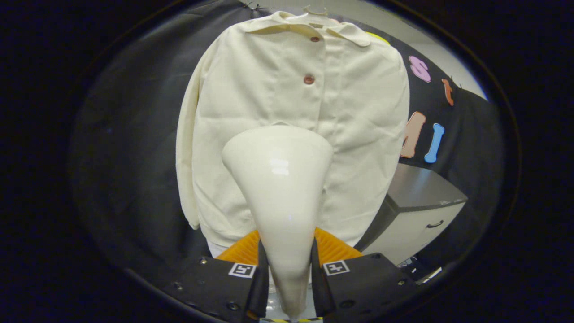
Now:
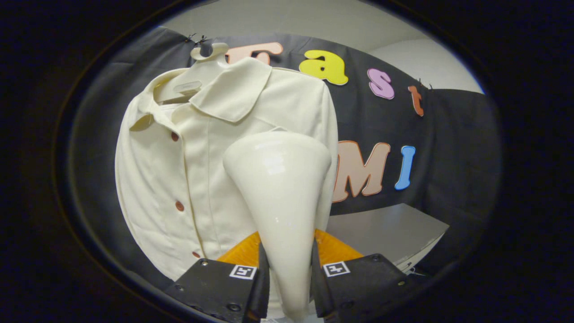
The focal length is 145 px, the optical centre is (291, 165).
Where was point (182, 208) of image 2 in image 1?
[310, 78]
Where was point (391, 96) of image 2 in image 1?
[428, 80]
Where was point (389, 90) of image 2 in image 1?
[427, 76]
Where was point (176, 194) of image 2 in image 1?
[307, 67]
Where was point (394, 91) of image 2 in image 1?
[430, 77]
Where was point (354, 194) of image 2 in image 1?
hidden
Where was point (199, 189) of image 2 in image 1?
[336, 67]
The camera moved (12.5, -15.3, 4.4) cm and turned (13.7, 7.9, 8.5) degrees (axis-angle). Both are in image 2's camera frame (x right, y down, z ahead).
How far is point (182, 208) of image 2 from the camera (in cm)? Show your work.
Match in image 1: (310, 78)
Lens distortion: too large to triangulate
Depth by eye ≈ 13.7 cm
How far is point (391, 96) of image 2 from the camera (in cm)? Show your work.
Match in image 1: (428, 80)
Lens distortion: too large to triangulate
Depth by eye ≈ 56.4 cm
